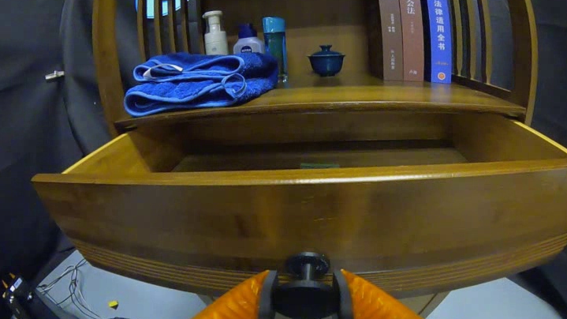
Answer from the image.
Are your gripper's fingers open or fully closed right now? Slightly open, around the knob
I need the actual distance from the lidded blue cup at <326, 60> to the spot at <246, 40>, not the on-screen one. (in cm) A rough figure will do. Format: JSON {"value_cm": 16}
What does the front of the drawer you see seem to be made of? Varnished brown wood
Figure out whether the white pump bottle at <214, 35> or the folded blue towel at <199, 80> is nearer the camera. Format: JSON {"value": "folded blue towel"}
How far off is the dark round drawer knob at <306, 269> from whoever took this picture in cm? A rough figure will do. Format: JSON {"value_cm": 13}
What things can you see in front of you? I see a drawer with a knob, a folded towel, several bottles, a small lidded cup, some upright books and a few cables on the floor.
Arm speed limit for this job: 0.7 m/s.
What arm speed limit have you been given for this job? 0.7 m/s
